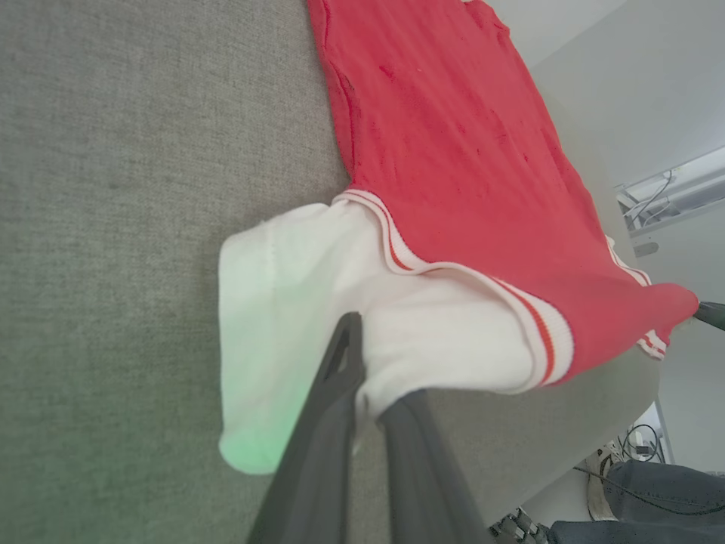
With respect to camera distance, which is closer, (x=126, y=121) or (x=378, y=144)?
(x=126, y=121)

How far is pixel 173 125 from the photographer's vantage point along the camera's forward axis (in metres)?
0.133

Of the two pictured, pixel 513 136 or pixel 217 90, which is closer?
pixel 217 90

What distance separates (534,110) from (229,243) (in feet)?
1.046

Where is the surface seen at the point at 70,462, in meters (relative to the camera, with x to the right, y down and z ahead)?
(-0.081, 0.053, 0.103)

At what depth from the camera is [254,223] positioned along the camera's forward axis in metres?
0.144

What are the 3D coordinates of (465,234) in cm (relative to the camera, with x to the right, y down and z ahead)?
(5.8, -2.1, 20.5)

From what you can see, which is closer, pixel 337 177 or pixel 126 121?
pixel 126 121

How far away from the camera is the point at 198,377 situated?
125 mm

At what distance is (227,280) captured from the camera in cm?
12.6

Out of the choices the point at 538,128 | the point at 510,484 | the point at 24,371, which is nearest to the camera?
the point at 24,371

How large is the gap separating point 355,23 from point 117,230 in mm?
166

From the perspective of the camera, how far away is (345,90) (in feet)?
0.597

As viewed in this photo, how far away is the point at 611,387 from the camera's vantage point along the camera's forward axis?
0.323m

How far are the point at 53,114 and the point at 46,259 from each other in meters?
0.046

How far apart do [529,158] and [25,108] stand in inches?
11.84

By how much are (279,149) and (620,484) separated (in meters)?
1.089

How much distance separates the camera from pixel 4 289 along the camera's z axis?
0.100 meters

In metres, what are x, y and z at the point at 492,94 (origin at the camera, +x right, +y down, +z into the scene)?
(0.098, -0.135, 0.272)

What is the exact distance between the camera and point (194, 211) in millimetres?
131

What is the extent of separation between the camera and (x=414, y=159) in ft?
0.646

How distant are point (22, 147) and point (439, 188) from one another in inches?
6.88

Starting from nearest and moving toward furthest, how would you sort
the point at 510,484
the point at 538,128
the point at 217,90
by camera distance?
the point at 217,90
the point at 510,484
the point at 538,128
